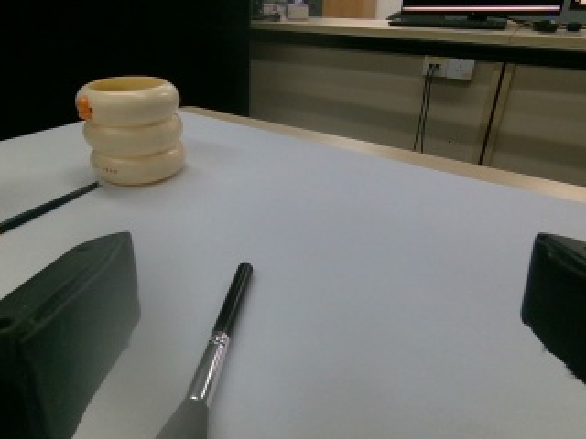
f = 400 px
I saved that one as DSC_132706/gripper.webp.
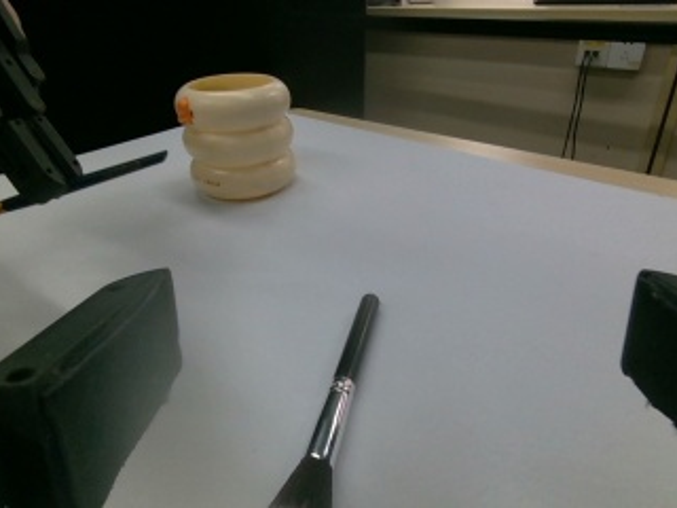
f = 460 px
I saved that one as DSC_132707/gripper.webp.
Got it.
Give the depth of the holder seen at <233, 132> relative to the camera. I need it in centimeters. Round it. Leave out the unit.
40

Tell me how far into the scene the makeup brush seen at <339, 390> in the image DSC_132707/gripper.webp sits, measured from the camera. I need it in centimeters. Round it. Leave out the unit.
22

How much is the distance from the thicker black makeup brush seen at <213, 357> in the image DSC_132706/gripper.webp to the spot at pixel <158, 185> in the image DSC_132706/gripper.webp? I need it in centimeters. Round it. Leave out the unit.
26

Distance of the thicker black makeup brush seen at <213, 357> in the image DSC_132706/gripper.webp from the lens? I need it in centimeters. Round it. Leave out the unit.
22

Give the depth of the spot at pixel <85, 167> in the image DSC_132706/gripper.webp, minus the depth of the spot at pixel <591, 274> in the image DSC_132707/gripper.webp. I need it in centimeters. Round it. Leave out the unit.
17

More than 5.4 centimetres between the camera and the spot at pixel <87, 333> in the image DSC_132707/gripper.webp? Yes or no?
Yes

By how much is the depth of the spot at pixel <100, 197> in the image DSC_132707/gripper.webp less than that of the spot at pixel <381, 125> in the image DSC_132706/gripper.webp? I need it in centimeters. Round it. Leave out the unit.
114

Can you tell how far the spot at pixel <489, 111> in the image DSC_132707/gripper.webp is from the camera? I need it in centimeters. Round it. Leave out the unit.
154

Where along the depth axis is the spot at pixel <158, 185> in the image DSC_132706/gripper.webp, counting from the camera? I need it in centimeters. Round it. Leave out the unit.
43

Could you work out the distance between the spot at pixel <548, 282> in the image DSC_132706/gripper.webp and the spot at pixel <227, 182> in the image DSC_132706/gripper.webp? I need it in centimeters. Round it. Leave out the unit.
38

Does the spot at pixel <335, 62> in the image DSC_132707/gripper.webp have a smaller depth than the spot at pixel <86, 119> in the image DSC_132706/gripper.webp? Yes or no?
No

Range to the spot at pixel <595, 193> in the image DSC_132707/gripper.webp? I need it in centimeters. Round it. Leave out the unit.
41

